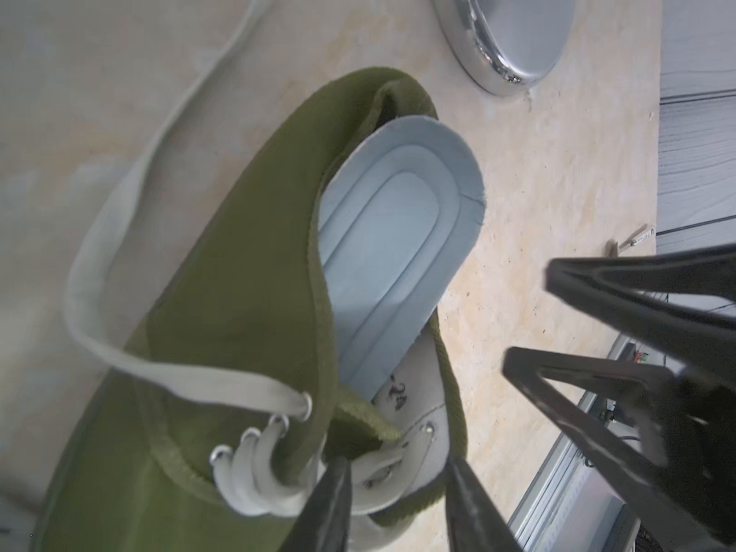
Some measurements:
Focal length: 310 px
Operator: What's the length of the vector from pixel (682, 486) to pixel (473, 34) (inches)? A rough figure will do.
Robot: Approximately 9 in.
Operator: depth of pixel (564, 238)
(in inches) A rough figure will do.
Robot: 13 in or so.
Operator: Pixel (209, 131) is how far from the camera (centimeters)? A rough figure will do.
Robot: About 14 cm.
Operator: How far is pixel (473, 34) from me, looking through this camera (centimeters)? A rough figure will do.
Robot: It's roughly 18 cm from the lens.
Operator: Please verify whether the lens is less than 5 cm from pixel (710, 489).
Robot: no
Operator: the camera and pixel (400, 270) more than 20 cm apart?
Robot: no
